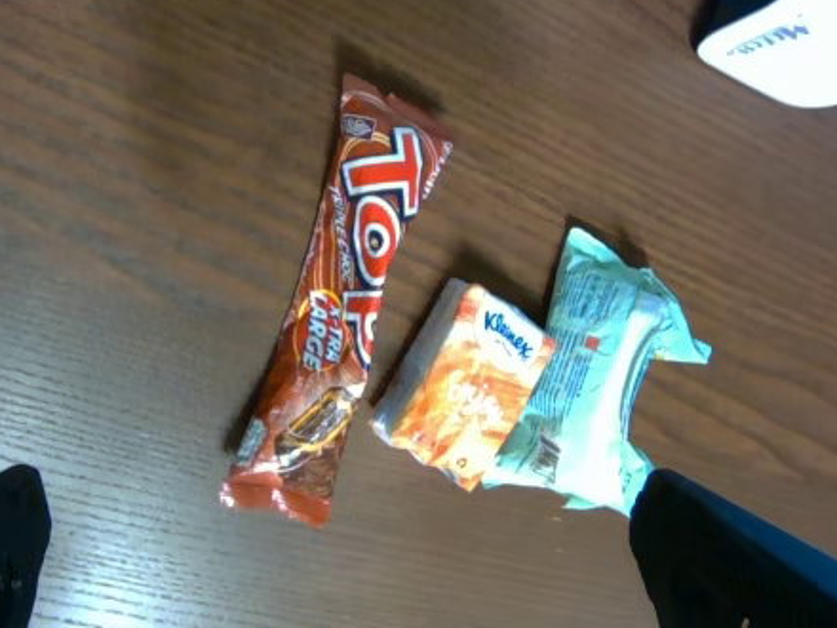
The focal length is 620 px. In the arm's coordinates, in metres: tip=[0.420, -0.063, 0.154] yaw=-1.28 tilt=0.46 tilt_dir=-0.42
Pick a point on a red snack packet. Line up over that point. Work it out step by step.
Red snack packet: at (392, 151)
Where the gripper would land: (208, 327)
Error right in the image ≈ 0.063 m
Error up in the image ≈ 0.069 m
Image right, in the arm's axes = (cos(yaw), sin(yaw)) = (cos(-1.28), sin(-1.28)) = (0.287, -0.958)
Image up, in the arm's axes = (-sin(yaw), cos(yaw)) = (0.958, 0.287)
Move = error right × image right + error up × image up = 0.063 × (0.287, -0.958) + 0.069 × (0.958, 0.287) = (0.084, -0.041) m
Target = tip + move = (0.420, -0.063) + (0.084, -0.041) = (0.504, -0.104) m
Distance to move = √(0.084² + (-0.041)²) = 0.093 m
Already lined up (within 0.02 m)? 0.093 ≥ 0.02, so no
